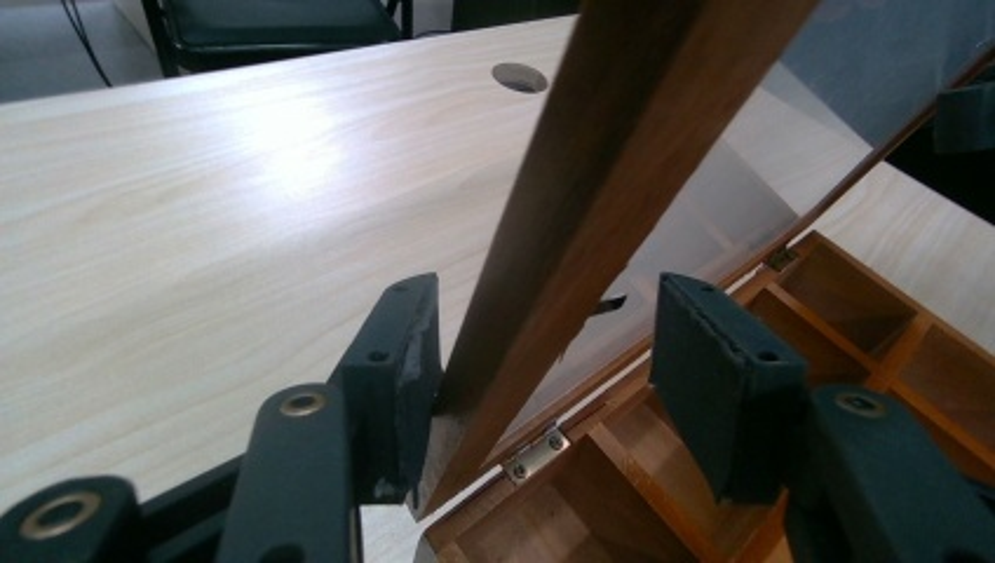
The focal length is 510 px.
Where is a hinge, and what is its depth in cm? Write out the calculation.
Position in the image: (540, 451)
Edges: (510, 475), (564, 434)
Size in the image = √((564 - 510)² + (475 - 434)²) = 68 px
True size ≈ 2.3 cm
Distance = focal length × true size / size in the image = 510 × 2.3 / 68 = 17.2 cm
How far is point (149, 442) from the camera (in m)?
0.19
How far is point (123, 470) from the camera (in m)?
0.18
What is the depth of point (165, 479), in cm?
18.5
